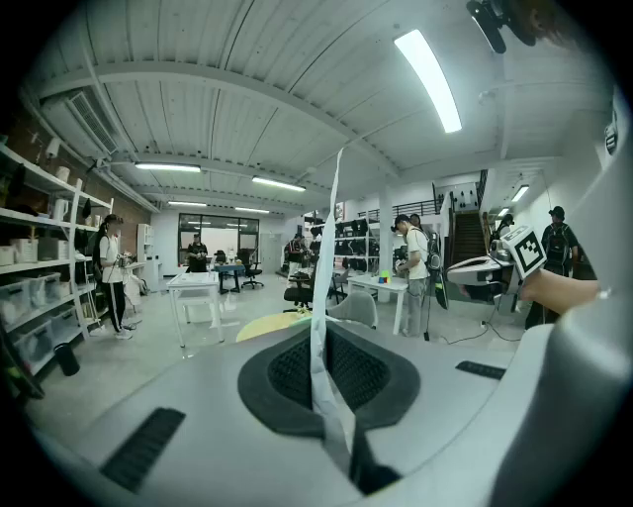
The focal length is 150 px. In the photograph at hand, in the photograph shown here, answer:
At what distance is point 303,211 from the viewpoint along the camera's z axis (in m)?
5.605

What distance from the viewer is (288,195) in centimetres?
460.9

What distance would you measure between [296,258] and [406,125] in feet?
11.989

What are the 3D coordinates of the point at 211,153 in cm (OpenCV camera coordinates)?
(-195.6, -178.8, 211.1)

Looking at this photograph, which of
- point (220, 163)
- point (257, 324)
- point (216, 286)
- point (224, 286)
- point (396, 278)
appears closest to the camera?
point (257, 324)

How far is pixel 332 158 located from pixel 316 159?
0.303 metres

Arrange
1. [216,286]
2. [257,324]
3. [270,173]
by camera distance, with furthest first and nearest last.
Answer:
[270,173]
[216,286]
[257,324]

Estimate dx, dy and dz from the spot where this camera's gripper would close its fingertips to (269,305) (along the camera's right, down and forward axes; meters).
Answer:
(-0.976, 1.032, 2.714)

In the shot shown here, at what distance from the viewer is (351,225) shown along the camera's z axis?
325.5 cm

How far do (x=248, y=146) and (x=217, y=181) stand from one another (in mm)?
1831

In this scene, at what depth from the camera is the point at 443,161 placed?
209.0 cm

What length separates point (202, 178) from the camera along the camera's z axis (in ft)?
9.569

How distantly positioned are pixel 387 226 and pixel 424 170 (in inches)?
55.57

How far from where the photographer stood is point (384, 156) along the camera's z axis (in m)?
2.336

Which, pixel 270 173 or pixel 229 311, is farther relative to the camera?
pixel 270 173

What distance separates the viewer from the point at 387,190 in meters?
3.086

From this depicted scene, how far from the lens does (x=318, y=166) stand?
9.454ft

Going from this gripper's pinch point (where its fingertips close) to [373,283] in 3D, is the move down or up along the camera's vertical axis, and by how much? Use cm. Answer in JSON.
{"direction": "down", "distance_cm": 34.3}

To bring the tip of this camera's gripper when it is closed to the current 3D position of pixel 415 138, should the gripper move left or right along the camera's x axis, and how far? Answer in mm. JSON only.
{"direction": "right", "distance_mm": 1486}

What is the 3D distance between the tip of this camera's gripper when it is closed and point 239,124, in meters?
2.579

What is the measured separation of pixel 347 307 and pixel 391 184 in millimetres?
2965

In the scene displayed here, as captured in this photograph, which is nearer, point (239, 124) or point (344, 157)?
point (239, 124)

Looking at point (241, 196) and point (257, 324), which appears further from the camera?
point (241, 196)

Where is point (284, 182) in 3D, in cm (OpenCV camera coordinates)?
(-69.7, -143.0, 291.5)

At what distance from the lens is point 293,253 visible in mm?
4058

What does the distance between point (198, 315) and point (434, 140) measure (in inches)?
187.69

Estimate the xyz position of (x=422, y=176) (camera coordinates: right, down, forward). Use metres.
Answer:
(2.116, -1.507, 2.475)
